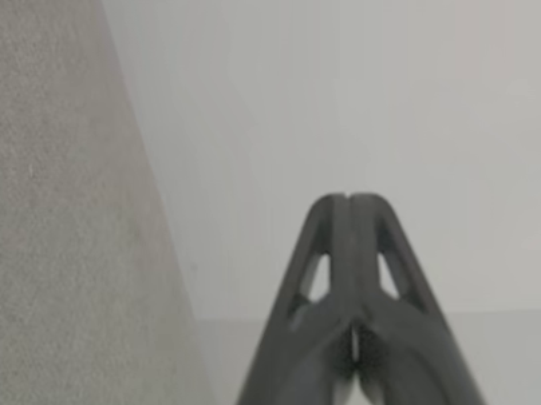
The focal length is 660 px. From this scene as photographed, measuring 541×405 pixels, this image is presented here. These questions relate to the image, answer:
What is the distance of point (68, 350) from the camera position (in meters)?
0.345

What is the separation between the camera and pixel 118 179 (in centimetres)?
42.5

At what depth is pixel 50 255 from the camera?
32.5 cm

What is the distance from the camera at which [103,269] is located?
396 mm

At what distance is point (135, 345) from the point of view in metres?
0.452

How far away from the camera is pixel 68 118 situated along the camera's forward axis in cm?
35.0

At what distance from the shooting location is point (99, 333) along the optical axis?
386mm

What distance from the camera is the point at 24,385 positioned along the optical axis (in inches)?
11.89
